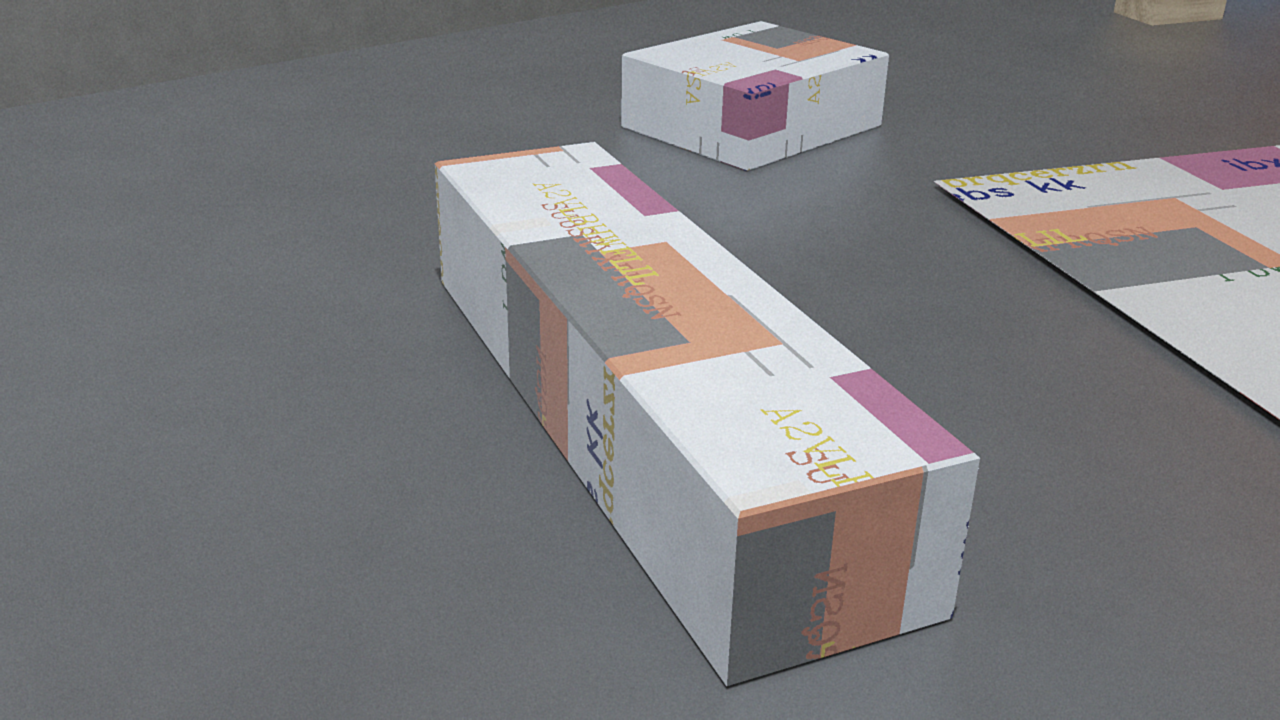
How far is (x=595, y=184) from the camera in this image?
1.092 feet

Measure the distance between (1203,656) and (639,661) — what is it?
102mm

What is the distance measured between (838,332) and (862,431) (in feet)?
0.387

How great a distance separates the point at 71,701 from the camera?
8.52 inches

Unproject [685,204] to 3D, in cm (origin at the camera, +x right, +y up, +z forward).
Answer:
(1.5, 5.1, 42.2)

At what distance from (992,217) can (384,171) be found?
206 mm

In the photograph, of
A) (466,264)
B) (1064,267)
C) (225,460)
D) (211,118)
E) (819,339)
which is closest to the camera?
(819,339)

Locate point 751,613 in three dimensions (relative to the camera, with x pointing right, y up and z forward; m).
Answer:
(0.019, -0.043, 0.216)

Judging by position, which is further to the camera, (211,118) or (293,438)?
(211,118)

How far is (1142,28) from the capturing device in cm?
64.6

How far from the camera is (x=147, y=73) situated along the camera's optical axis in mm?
2249

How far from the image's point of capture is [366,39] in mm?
2507

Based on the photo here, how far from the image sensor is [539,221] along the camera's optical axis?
31.0cm

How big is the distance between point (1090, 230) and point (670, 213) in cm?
15.9

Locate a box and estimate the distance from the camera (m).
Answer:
(753, 93), 0.437 m

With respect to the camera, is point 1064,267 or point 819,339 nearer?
point 819,339

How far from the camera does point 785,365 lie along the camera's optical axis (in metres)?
0.248

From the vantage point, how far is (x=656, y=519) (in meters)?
0.238
